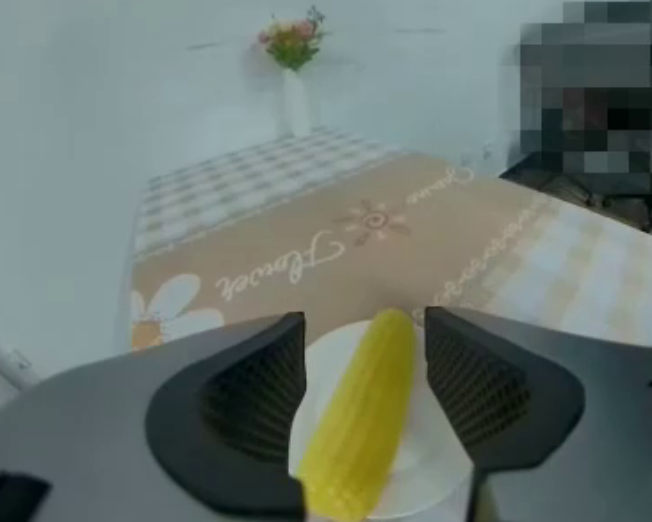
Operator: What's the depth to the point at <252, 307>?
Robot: 30 cm
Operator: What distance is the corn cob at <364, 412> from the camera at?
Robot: 18 cm
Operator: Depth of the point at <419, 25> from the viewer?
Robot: 72 cm
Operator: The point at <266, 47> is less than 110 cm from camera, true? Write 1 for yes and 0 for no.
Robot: 1
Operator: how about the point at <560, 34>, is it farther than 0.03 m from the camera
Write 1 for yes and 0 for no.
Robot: 1
